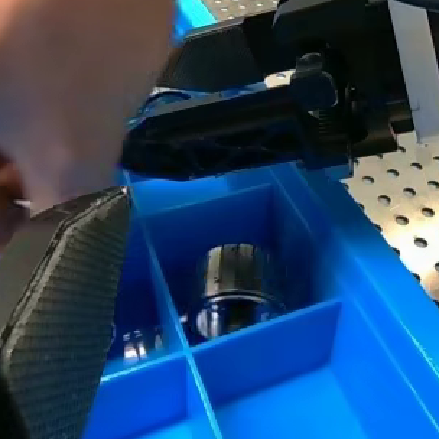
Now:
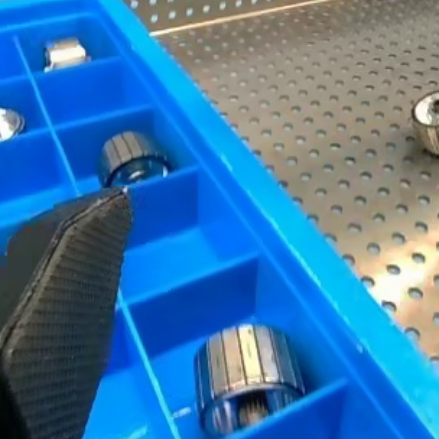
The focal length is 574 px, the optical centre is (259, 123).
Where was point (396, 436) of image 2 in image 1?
[382, 350]
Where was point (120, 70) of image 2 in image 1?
hidden
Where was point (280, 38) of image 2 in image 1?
hidden
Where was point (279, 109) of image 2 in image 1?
hidden
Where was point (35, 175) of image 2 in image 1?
hidden
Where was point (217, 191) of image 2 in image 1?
hidden
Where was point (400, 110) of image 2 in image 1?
hidden
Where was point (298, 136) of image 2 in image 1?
hidden
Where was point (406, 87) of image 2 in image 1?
hidden
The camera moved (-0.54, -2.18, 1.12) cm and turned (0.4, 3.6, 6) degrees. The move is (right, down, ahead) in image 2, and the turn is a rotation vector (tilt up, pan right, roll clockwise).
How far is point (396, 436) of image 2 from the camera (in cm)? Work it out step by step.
Match in image 1: (382, 350)
Lens distortion: small
Corrected for the turn = (382, 350) rotated by (-0.4, -3.6, -6) degrees = (368, 340)
Parallax in y = 340 - 436 = -96 px
Pixels from centre = 340 - 123 = 217 px
Depth = (focal length * move down - pixels from centre * move ahead) / parallax = (574 * (-2.18) - 217 * 1.12) / (-96) = (-1251.32 - 243.04) / (-96) = -1494.36 / (-96) = 15.6 cm
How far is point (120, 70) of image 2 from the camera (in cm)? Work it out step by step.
Match in image 1: hidden, so can't triangulate
Depth by eye: about 31.8 cm
